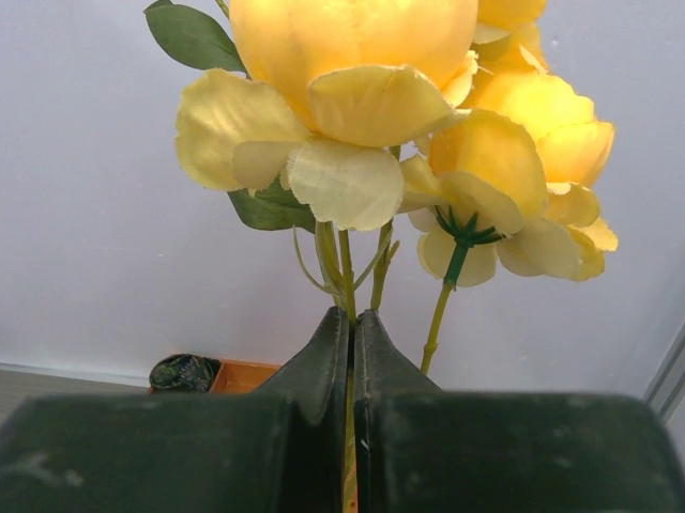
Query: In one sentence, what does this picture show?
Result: Yellow flowers with green stems and leaves stand in front of a pale wall, with dark gripper jaws around a stem and an orange container behind them.
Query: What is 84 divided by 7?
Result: 84 divided by 7 is 12.
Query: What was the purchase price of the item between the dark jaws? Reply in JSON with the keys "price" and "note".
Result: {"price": null, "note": "The price can't be told from the photo."}
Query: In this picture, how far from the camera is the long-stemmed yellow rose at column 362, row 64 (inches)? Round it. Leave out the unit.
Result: 3
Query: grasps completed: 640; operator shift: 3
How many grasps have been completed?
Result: 640 grasps
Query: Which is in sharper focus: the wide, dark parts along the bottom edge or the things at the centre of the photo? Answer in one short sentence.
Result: The things at the centre are sharper, as the dark parts along the bottom edge are blurry.
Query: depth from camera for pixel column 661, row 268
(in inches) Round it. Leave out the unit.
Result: 21
